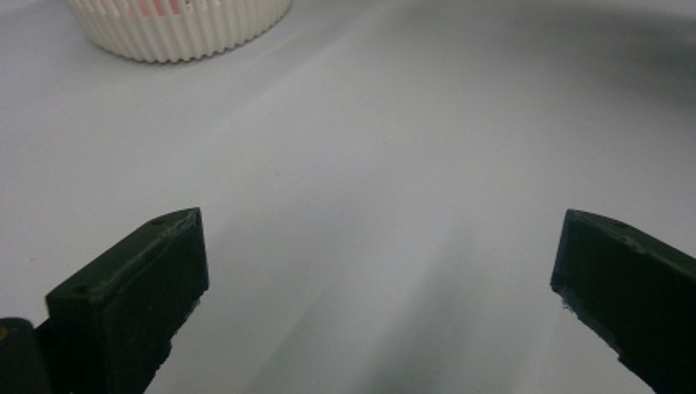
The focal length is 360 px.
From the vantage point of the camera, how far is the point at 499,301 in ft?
0.47

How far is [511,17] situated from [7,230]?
344 mm

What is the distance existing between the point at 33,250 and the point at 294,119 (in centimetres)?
13.1

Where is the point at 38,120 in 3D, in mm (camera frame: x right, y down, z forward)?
(-166, -41, 189)

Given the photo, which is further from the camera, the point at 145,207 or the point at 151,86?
the point at 151,86

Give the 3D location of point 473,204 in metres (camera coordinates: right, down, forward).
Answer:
(0.060, 0.003, 0.171)

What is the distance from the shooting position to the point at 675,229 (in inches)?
6.65

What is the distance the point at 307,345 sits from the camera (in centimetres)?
12.9

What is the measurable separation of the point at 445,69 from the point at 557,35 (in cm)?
10.8

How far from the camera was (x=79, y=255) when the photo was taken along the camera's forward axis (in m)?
0.15

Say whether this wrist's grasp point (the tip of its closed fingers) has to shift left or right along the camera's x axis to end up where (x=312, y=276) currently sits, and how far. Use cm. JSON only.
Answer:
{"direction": "left", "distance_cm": 2.4}

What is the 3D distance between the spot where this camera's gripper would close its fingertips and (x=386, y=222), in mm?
50

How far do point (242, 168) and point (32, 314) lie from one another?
96 mm

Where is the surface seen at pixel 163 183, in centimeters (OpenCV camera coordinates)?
(-8.8, -0.7, 16.9)

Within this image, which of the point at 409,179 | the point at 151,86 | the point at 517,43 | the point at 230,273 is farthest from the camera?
the point at 517,43

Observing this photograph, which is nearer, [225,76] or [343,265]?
[343,265]

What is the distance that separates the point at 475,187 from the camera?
17.7 cm

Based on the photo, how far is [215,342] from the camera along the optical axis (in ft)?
0.42

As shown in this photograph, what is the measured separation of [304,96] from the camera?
0.695ft

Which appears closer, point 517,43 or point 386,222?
point 386,222

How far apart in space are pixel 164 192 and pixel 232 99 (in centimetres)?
7.1

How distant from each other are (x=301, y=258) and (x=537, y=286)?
0.326ft

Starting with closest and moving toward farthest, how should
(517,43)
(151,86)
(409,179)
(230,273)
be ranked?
(230,273) < (409,179) < (151,86) < (517,43)

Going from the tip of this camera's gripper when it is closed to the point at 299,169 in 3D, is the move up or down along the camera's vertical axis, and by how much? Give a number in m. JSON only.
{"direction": "up", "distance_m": 0.021}

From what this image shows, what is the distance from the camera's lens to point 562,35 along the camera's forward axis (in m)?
0.27

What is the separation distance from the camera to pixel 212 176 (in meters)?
0.17

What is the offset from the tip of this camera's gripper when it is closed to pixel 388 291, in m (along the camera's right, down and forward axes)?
(0.006, 0.030, 0.030)
